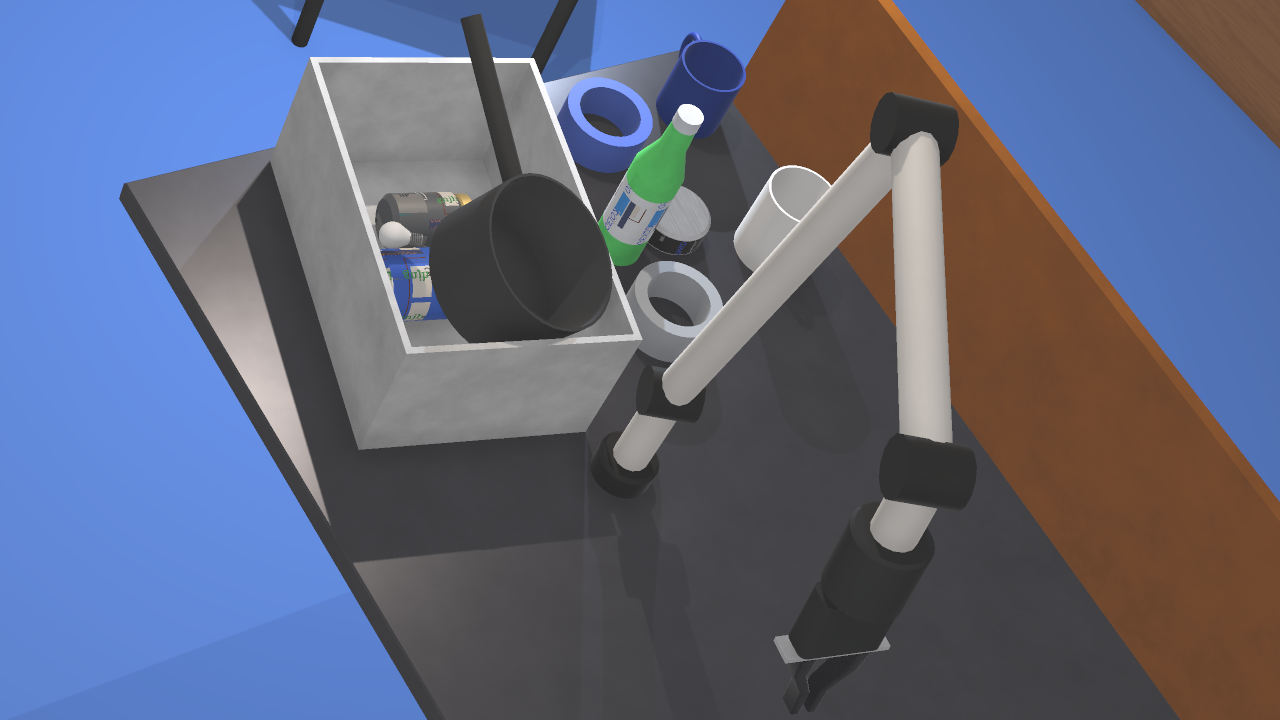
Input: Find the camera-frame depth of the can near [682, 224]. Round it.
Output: Estimated at 2.7 meters.
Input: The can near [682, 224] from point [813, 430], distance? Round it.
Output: Straight line: 0.3 meters.
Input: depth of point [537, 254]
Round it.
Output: Point [537, 254] sits about 2.5 meters away.
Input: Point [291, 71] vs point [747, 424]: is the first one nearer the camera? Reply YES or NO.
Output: NO
